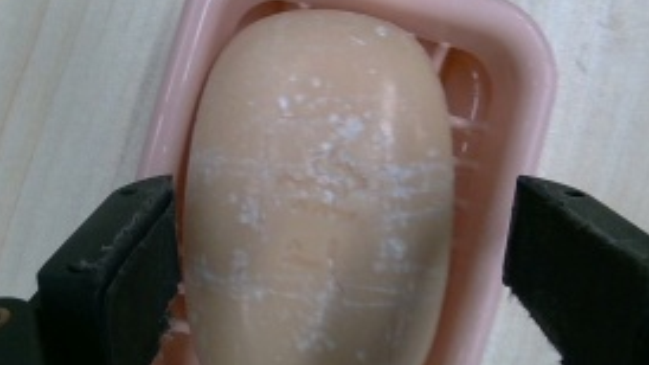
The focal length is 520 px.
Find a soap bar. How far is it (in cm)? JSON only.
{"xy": [318, 193], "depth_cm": 8.4}
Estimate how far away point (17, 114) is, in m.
0.14
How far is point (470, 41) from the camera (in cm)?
12.1
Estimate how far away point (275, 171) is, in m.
0.09
